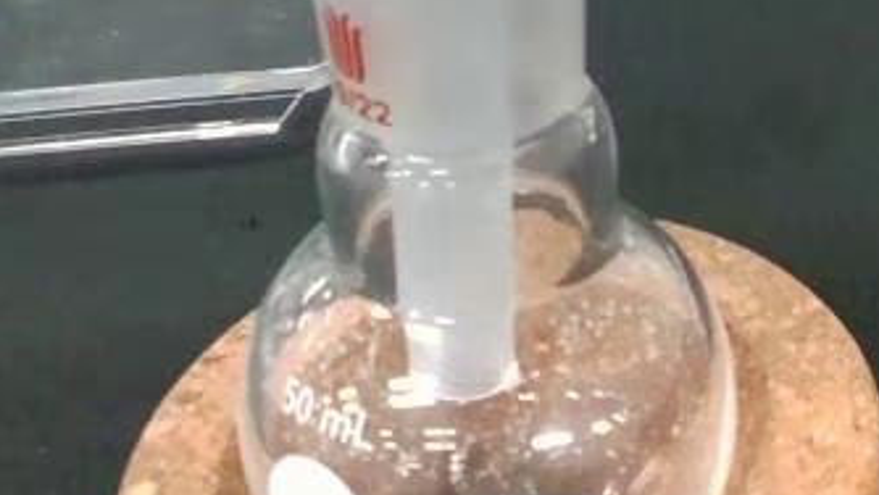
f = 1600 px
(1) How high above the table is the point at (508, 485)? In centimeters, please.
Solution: 4.2 cm
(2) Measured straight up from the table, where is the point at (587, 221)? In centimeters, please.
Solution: 5.8 cm
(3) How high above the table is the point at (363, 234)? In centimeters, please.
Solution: 6.2 cm
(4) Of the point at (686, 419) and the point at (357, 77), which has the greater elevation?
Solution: the point at (357, 77)
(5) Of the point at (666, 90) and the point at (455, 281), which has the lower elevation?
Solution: the point at (666, 90)
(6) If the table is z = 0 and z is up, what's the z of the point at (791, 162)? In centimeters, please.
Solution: 0.0 cm
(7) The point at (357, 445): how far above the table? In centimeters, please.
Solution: 4.5 cm
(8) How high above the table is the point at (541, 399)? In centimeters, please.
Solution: 4.7 cm
